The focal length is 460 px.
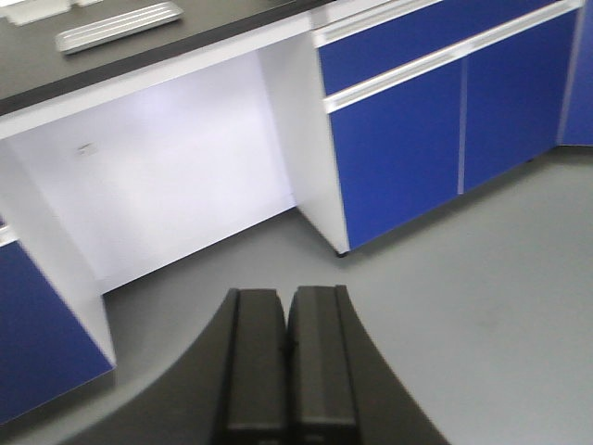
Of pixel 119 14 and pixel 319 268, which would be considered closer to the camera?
pixel 119 14

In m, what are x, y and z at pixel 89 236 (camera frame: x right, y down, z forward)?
(-0.550, 0.093, 1.261)

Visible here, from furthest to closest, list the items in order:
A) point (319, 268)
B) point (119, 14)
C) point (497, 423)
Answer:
point (319, 268)
point (119, 14)
point (497, 423)

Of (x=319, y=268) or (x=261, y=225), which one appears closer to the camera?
(x=319, y=268)

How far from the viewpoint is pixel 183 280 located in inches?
54.34

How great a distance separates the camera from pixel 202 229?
4.661ft

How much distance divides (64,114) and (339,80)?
53.8 cm

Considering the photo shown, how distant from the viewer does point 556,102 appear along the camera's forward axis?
1.335 meters

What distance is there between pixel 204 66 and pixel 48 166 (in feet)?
1.802

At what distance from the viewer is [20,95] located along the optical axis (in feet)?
2.349

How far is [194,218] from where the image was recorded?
138.6 cm

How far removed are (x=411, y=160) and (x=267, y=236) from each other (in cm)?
52.7

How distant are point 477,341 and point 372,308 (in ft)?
0.833

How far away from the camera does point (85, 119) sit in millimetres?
1109

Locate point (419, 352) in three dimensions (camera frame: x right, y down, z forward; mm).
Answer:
(297, 341, 1048)

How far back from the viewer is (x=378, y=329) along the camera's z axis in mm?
1116

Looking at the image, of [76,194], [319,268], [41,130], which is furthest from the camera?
[319,268]

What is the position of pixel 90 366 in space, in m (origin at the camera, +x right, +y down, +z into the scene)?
(-0.448, 0.368, 1.032)

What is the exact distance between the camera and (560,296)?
1097 millimetres

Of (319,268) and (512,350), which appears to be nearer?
(512,350)

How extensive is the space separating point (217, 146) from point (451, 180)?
672 mm

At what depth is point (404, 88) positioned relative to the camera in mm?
1062
